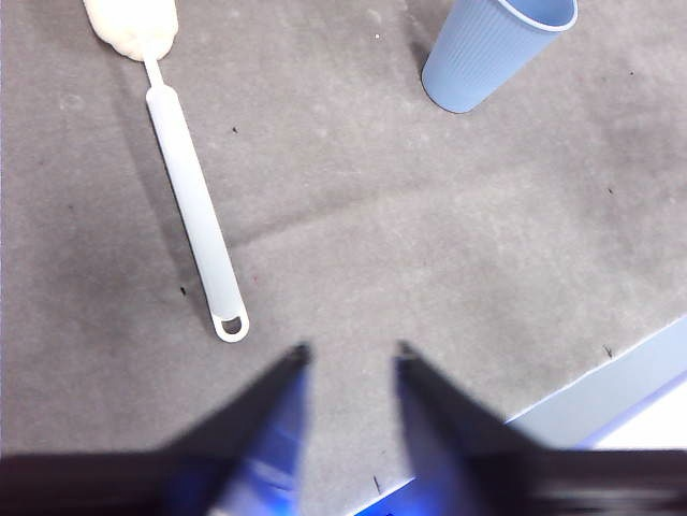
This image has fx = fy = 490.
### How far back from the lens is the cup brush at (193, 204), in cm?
29.0cm

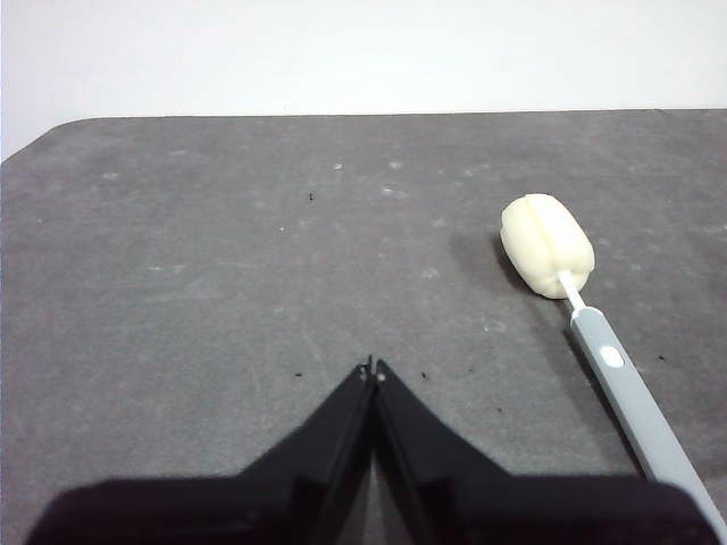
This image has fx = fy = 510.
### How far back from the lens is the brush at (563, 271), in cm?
34.5cm

